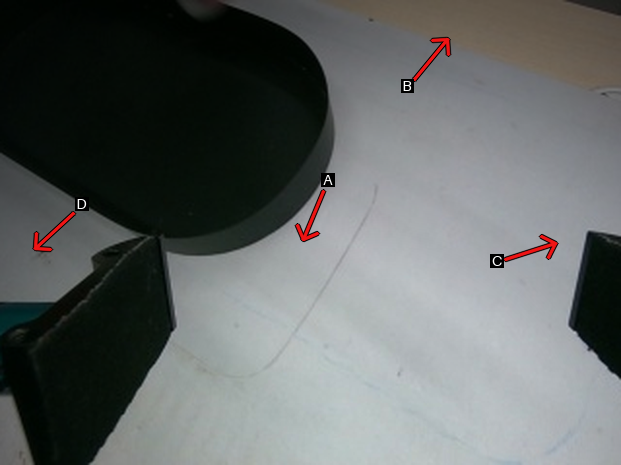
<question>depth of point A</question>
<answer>233 millimeters</answer>
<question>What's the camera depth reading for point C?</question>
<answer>206 millimeters</answer>
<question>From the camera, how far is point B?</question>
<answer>269 millimeters</answer>
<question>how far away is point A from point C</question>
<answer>130 millimeters</answer>
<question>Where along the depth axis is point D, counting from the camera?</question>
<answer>267 millimeters</answer>
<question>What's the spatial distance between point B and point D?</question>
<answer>293 millimeters</answer>
